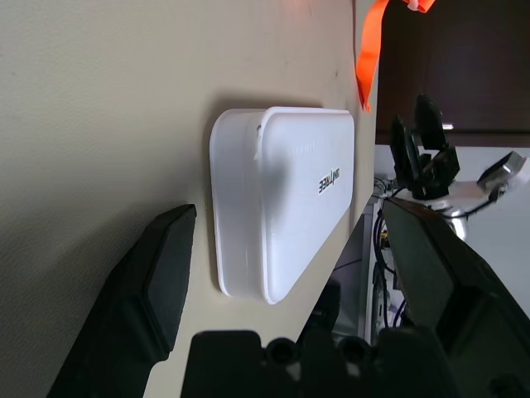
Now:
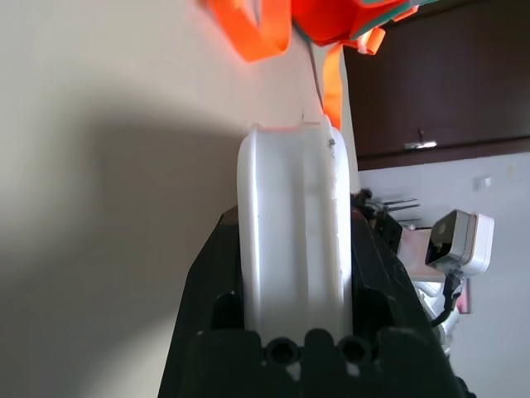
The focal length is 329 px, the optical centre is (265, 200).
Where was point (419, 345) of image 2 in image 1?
on the gripper
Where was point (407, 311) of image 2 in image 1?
on the gripper
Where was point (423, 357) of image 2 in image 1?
on the gripper
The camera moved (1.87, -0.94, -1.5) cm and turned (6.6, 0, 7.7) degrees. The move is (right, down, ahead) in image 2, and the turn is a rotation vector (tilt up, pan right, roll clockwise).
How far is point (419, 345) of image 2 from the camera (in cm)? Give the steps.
Match in image 1: it moves with the camera, so can't triangulate
Depth by eye ~ 6.2 cm
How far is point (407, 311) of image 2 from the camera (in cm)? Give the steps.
Match in image 1: it moves with the camera, so can't triangulate
Depth by eye ~ 7.2 cm
